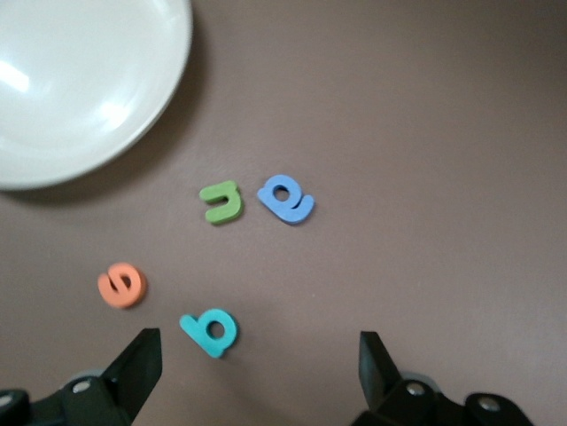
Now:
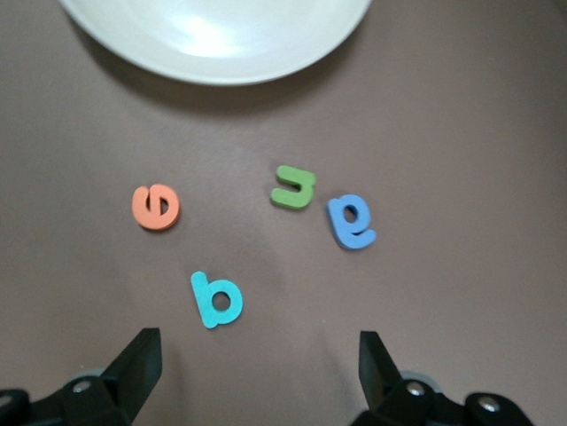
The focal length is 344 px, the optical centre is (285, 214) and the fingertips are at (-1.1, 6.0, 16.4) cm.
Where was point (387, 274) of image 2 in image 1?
[345, 222]
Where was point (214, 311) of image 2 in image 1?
[214, 340]
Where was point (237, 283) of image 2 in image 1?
[220, 307]
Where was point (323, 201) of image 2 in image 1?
[254, 195]
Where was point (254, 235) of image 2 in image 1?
[214, 259]
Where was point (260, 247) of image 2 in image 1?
[224, 266]
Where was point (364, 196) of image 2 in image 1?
[285, 171]
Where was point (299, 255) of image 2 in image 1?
[260, 253]
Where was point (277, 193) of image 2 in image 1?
[211, 214]
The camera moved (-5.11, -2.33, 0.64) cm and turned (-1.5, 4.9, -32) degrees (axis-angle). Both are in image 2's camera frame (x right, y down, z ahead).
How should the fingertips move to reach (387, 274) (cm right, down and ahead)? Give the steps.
In image 1: (345, 222)
Lens distortion: small
Corrected for the turn = (345, 222) rotated by (1.5, -4.9, 32) degrees = (306, 236)
Shift in x = 306 - 387 = -81 px
Pixels from centre = 306 - 285 = 21 px
Depth = (focal length * move right - pixels from centre * move ahead) / shift = (344 * (-5.11) - 21 * 0.64) / (-81) = (-1757.84 - 13.44) / (-81) = -1771.28 / (-81) = 21.9 cm
Right of the camera = (x - centre x) * depth / focal length = (387 - 285) * 21.9 / 344 = 6.5 cm
Down from the camera = (y - centre y) * depth / focal length = (274 - 214) * 21.9 / 344 = 3.8 cm
Offset = (right, down, depth) - fingertips = (6.5, 3.8, 21.9) - (-1.1, 6.0, 16.4) = (7.6, -2.2, 5.5) cm
Would the fingertips close on that exact spot? no
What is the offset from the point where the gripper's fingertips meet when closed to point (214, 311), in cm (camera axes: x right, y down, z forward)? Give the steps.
In image 1: (214, 340)
Lens distortion: small
Corrected for the turn = (214, 340) rotated by (1.5, -4.9, 32) degrees = (129, 268)
Shift in x = 129 - 214 = -85 px
Pixels from centre = 129 - 285 = -156 px
Depth = (focal length * move right - pixels from centre * move ahead) / shift = (344 * (-5.11) - (-156) * 0.64) / (-85) = (-1757.84 - (-99.84)) / (-85) = -1658 / (-85) = 19.5 cm
Right of the camera = (x - centre x) * depth / focal length = (214 - 285) * 19.5 / 344 = -4.0 cm
Down from the camera = (y - centre y) * depth / focal length = (311 - 214) * 19.5 / 344 = 5.5 cm
Offset = (right, down, depth) - fingertips = (-4.0, 5.5, 19.5) - (-1.1, 6.0, 16.4) = (-2.9, -0.5, 3.1) cm
Would the fingertips close on that exact spot? no
